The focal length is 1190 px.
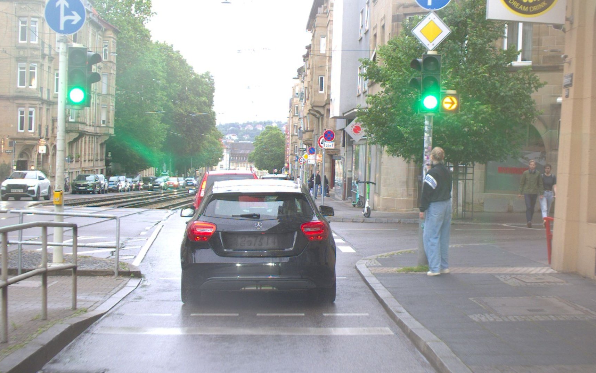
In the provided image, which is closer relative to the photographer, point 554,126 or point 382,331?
point 382,331

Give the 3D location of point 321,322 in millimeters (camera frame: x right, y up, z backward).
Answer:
(246, -1393, -12317)

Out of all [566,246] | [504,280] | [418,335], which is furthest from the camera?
[566,246]

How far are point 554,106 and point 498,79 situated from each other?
17.3 ft

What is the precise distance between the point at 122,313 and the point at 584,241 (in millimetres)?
6478

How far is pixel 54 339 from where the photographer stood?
32.0 ft

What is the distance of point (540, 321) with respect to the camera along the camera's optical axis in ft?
37.3

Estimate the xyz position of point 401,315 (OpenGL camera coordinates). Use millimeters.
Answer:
(1071, -1317, -12273)

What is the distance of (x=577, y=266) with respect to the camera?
1585 centimetres

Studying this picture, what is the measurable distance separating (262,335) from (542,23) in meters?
7.06

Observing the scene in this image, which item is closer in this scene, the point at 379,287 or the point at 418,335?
the point at 418,335

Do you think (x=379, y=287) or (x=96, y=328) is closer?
(x=96, y=328)

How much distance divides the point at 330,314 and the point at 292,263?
700 millimetres

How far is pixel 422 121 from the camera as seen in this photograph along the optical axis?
115 ft

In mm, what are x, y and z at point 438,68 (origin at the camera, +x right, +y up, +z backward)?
(4148, 3449, -35119)

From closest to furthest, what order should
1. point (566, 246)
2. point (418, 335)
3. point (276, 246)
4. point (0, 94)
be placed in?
point (418, 335) < point (276, 246) < point (566, 246) < point (0, 94)

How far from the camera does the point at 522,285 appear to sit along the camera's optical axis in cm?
1468

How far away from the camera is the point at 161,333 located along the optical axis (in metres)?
11.3

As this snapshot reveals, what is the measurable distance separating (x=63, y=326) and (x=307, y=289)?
314 centimetres

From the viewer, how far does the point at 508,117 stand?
114 ft

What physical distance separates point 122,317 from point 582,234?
6517 millimetres

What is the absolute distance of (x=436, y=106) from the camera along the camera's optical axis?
1413 inches

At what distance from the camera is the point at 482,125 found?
113ft
